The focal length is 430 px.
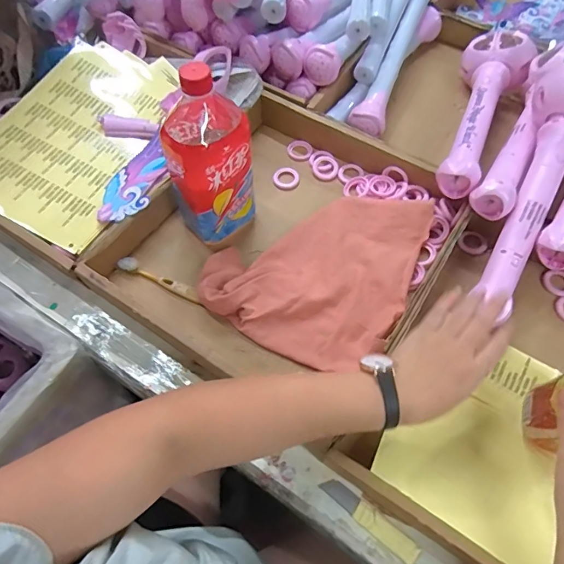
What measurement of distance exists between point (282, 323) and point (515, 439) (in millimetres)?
272

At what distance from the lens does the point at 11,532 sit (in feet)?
0.669

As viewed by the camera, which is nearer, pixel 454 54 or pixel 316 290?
pixel 316 290

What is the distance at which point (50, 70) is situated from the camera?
0.627 meters

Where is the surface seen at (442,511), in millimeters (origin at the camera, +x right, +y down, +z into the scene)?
(144, 206, 387)

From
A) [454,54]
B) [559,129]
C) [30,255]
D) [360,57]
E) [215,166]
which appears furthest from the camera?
[454,54]

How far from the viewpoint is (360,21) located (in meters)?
0.606

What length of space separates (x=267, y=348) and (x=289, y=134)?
1.105 ft

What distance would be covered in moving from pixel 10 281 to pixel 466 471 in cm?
56.4

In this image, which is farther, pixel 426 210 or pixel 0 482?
pixel 426 210

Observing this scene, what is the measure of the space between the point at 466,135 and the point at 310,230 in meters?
0.235

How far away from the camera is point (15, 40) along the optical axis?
61.3 centimetres

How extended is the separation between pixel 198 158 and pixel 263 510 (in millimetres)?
831

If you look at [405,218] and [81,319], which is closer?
[81,319]

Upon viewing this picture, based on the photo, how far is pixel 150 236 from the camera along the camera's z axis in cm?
57.5

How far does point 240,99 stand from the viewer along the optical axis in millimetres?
631

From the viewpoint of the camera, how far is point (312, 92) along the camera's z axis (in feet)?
2.162

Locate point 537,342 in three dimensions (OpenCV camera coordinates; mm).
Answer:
(295, 70, 499)

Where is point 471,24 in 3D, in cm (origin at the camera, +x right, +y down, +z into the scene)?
(32.6, -44.1, 74.3)

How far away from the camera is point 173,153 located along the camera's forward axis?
0.451 meters

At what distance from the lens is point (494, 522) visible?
0.392 meters

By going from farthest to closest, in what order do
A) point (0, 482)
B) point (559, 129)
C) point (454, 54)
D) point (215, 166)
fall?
point (454, 54) → point (559, 129) → point (215, 166) → point (0, 482)

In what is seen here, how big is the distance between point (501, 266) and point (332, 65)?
0.368 m
